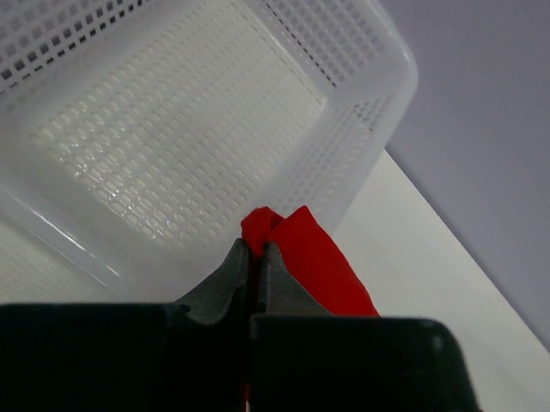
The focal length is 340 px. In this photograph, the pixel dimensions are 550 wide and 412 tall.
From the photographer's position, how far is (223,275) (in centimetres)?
10.1

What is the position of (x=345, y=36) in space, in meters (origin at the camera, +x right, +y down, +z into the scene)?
(0.079, -0.191, 0.372)

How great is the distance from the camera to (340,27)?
0.367 metres

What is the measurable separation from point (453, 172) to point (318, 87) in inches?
8.17

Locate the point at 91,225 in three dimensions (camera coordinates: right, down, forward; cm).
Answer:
(-15.2, 1.4, 27.9)

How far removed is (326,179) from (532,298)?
1.497 feet

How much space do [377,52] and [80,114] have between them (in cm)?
30.2

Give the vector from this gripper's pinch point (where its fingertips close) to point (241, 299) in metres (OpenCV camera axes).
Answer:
(-0.002, 0.005, -0.066)

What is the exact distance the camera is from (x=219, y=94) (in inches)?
13.86

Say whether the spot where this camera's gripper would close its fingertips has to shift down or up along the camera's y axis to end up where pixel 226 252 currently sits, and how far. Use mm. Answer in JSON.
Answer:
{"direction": "down", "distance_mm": 26}

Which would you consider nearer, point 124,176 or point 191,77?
point 124,176

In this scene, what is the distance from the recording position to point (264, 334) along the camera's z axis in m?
0.032

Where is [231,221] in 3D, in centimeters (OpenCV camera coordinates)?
(-4.2, 1.3, 34.0)

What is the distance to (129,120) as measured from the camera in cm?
30.6

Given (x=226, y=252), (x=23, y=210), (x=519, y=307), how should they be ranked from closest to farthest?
(x=23, y=210)
(x=226, y=252)
(x=519, y=307)

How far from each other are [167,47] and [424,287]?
1.424 ft

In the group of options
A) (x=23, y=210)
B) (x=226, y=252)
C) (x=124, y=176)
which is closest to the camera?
(x=23, y=210)

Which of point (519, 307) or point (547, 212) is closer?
point (547, 212)

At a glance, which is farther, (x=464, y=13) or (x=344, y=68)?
(x=344, y=68)

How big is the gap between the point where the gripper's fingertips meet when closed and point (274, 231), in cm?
2.0

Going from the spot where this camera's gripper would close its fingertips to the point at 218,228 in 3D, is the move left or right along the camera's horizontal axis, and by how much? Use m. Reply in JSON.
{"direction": "left", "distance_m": 0.048}

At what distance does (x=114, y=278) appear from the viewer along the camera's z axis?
0.925ft

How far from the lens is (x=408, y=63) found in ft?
1.153

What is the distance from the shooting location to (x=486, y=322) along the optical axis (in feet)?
1.707

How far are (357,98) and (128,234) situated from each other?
0.283 metres

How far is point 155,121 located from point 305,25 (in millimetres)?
208

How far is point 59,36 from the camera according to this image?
0.266 meters
